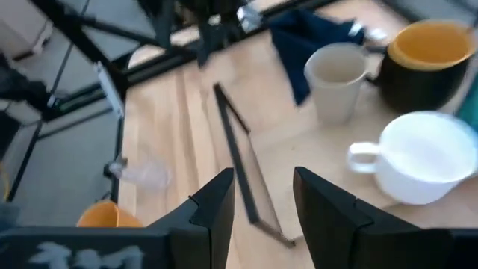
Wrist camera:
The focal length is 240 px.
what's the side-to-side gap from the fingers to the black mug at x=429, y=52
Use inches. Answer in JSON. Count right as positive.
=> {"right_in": 9.9}
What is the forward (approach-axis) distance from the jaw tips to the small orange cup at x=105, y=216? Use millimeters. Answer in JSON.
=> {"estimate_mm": 224}
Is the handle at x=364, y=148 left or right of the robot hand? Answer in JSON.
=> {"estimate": "right"}
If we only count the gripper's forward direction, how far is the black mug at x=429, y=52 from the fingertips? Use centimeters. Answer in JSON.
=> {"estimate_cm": 25.6}
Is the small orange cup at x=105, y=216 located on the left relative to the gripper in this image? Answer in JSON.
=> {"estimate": true}
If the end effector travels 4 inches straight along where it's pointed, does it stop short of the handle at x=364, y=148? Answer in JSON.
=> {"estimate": true}
